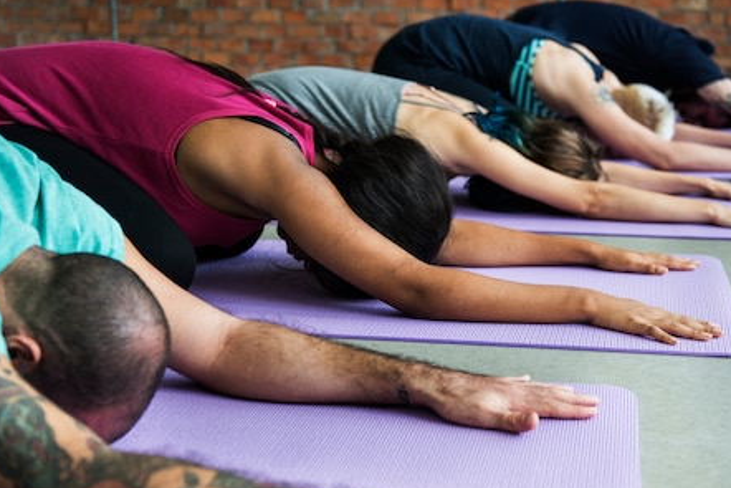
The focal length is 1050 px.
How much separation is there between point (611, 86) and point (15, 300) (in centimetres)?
347

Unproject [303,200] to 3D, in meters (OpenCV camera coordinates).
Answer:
(-0.13, -0.09, 2.26)

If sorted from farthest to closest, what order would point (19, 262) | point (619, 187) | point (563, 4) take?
point (563, 4) > point (619, 187) > point (19, 262)

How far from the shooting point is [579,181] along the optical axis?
3.49m

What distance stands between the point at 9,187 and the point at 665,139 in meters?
3.28

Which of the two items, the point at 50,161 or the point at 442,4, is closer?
the point at 50,161

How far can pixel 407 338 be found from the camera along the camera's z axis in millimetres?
2392

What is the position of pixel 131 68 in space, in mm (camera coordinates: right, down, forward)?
(-544, -408, 2470)

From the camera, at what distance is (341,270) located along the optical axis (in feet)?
7.52

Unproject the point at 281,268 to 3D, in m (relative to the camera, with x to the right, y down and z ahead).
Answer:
(-0.24, 0.07, 3.02)

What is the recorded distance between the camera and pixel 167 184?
2.46m

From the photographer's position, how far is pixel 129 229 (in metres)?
2.37

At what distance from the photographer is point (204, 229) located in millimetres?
2615

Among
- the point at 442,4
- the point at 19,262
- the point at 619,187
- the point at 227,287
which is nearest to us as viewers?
the point at 19,262

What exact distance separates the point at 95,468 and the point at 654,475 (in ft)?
3.08

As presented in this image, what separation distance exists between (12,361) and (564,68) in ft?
9.73

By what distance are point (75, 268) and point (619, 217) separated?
8.16ft

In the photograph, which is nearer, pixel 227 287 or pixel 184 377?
pixel 184 377

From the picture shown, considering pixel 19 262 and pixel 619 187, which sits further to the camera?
pixel 619 187

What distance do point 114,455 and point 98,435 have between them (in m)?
0.11

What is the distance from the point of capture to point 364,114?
3208mm

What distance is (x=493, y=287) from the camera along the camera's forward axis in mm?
2446

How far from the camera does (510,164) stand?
3.25 metres
